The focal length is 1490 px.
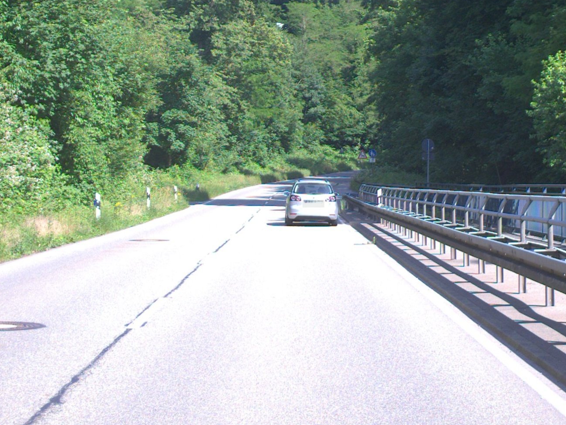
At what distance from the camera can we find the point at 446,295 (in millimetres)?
19683

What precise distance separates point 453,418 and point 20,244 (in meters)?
20.2

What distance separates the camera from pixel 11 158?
35588 mm

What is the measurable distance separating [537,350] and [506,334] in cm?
194

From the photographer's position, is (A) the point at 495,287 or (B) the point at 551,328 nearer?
(B) the point at 551,328

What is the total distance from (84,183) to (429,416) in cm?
3595

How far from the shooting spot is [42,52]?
142 feet

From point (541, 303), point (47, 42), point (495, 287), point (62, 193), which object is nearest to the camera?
point (541, 303)

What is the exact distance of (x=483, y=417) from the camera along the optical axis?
966 centimetres

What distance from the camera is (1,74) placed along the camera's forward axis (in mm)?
38164

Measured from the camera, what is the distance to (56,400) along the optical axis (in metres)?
10.5

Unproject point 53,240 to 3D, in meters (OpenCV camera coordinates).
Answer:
(-4.92, 0.59, 32.09)

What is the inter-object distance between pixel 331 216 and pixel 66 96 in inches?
387

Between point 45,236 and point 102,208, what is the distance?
52.8 ft

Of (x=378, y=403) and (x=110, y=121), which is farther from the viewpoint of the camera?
(x=110, y=121)

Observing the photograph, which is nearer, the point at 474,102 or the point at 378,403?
the point at 378,403

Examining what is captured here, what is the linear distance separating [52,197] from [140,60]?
18.2 metres

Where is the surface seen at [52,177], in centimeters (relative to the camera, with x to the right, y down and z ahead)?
(-593, -89, 3855)

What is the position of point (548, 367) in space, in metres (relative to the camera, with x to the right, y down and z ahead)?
(2.19, 1.27, 12.29)

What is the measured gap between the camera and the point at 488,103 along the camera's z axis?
240 ft

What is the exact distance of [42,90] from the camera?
141 feet

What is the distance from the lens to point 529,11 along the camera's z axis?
200ft

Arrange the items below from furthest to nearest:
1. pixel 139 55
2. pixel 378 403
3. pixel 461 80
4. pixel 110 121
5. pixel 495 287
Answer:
pixel 461 80 > pixel 139 55 > pixel 110 121 > pixel 495 287 > pixel 378 403
